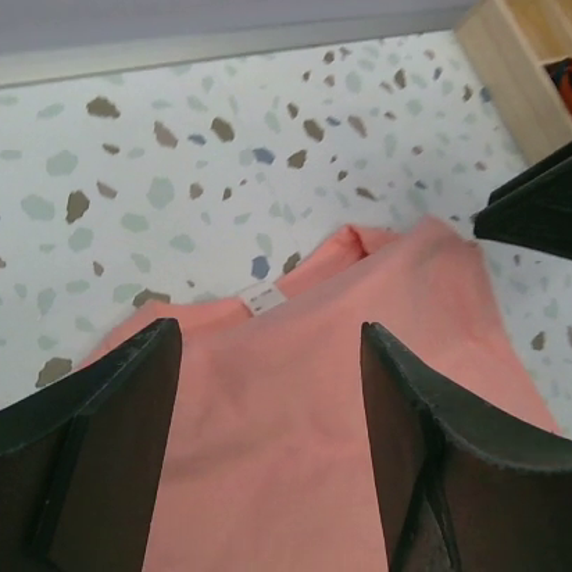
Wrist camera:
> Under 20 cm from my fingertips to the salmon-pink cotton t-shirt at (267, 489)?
yes
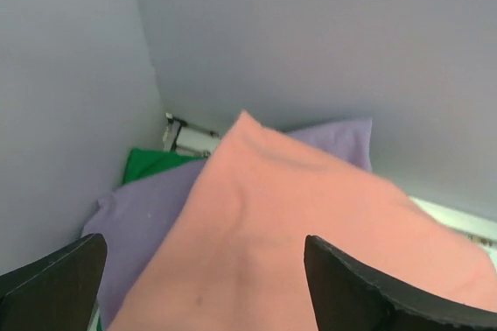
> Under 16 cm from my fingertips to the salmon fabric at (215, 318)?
yes
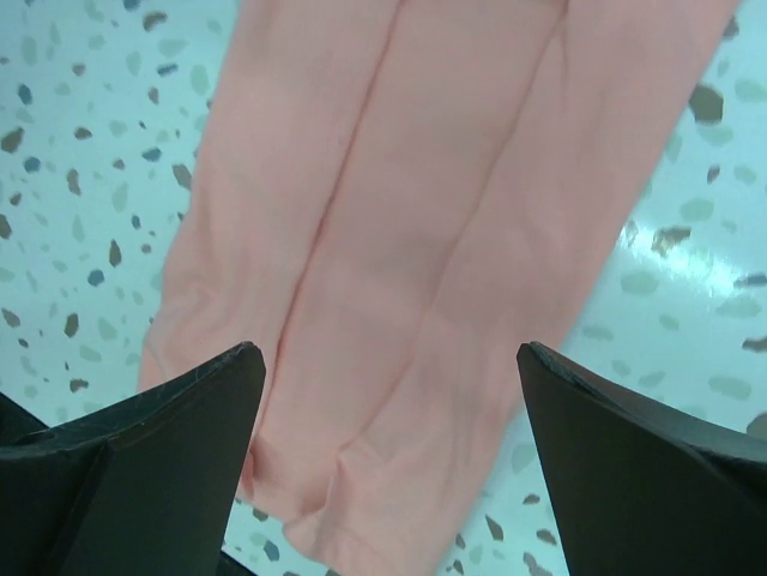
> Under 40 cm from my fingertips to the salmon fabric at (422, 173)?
yes
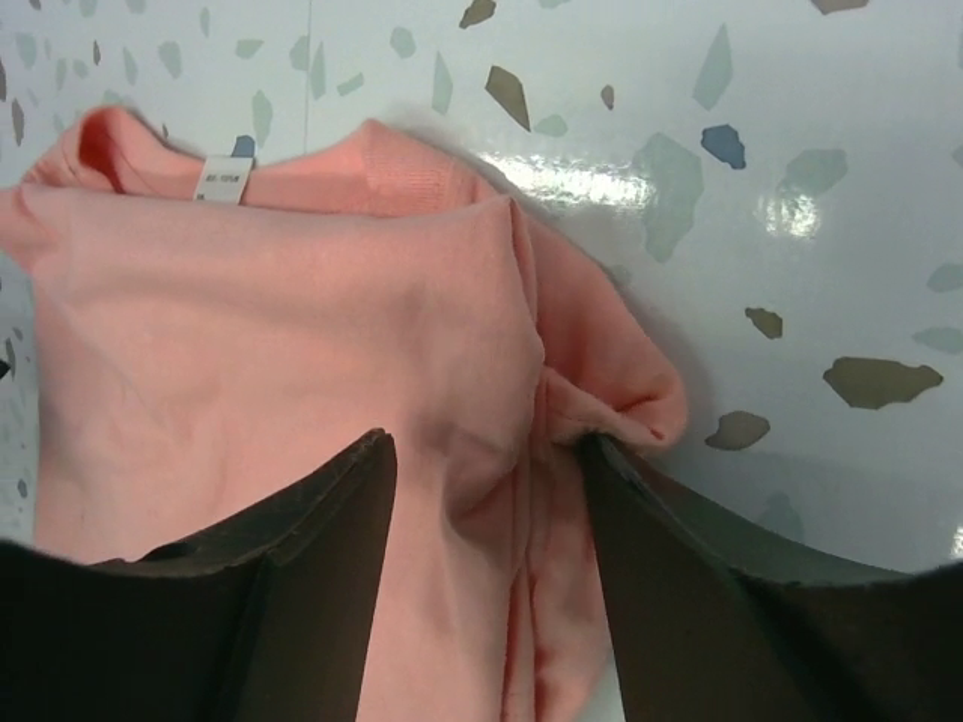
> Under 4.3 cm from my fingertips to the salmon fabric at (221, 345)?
no
